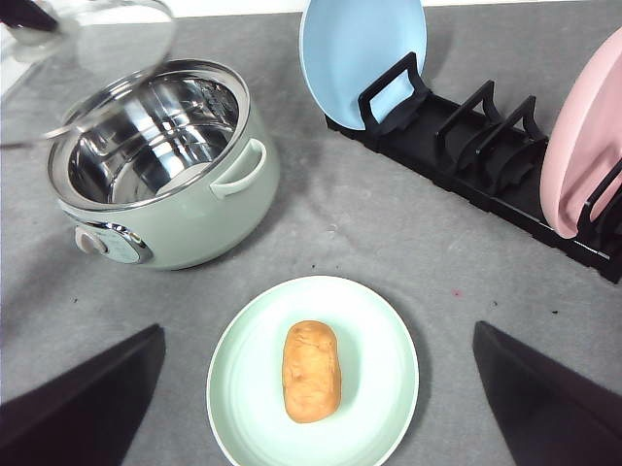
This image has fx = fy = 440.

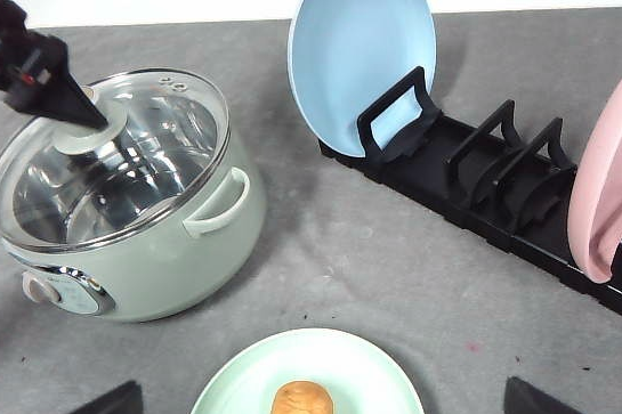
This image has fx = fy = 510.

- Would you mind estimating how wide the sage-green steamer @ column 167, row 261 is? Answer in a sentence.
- I'd estimate 226 millimetres.
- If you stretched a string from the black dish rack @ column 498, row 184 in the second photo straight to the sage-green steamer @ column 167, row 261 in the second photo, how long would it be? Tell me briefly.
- Approximately 300 millimetres.
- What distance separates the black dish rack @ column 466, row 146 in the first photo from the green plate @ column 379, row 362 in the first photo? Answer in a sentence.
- It comes to 278 millimetres.
